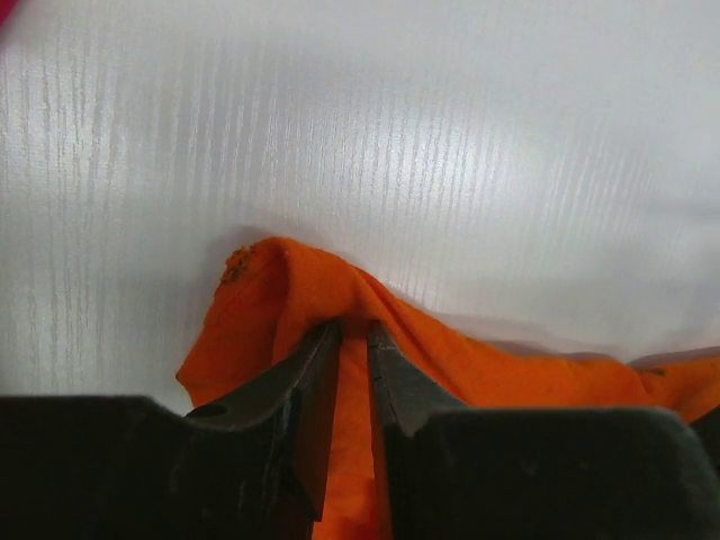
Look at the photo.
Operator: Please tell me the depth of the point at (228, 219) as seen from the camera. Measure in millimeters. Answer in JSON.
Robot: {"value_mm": 134}
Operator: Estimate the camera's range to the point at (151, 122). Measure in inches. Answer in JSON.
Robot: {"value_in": 4.7}
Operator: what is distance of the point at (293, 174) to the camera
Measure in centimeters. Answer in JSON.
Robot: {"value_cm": 13.7}
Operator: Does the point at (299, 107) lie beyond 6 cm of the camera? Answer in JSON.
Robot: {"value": true}
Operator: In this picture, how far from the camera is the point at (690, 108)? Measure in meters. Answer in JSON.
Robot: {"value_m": 0.185}
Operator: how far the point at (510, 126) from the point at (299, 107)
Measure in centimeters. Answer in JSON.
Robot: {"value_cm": 7.7}
